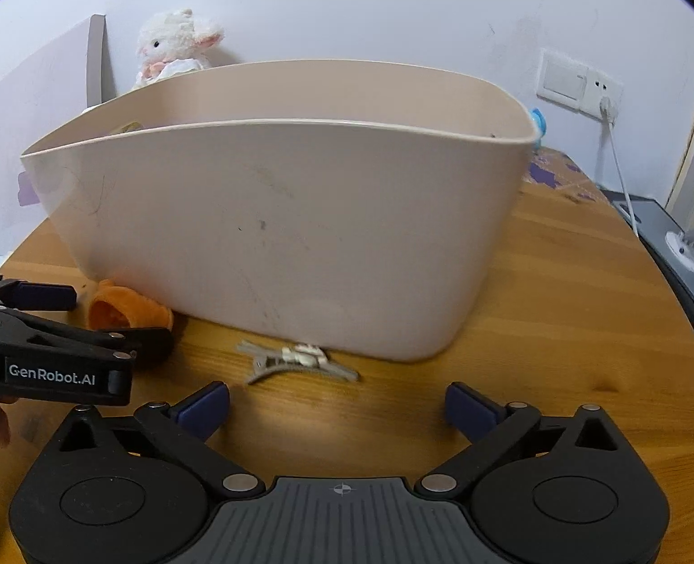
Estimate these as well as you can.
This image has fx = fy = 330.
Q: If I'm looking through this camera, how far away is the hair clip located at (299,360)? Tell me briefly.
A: About 16.1cm.
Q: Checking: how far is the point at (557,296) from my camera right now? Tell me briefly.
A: It's 21.3cm away.
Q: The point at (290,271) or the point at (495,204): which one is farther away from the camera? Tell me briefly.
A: It's the point at (290,271).
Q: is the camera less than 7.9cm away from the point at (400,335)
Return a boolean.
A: False
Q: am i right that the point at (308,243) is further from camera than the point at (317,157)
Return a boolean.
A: True
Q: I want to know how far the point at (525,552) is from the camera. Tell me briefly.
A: Estimated at 3.4cm.
